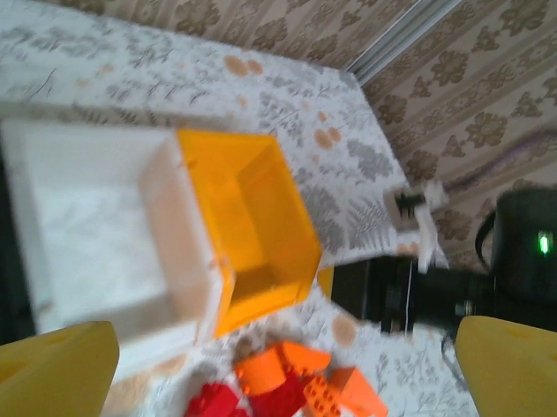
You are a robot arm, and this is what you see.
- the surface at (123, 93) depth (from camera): 38 cm
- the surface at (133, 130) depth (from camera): 28 cm
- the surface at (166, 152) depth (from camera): 29 cm
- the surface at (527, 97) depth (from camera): 58 cm
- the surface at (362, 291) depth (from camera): 30 cm
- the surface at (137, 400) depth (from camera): 27 cm
